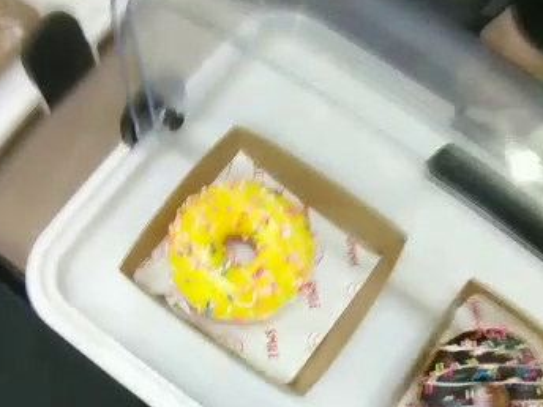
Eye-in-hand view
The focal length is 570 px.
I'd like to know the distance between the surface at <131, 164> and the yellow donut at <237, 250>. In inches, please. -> Somewhere around 4 inches.
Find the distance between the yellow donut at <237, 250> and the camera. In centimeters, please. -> Depth: 36 centimeters.
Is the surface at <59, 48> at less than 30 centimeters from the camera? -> No.
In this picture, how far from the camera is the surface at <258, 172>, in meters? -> Depth: 0.40 meters.
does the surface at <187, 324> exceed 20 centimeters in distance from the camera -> Yes.
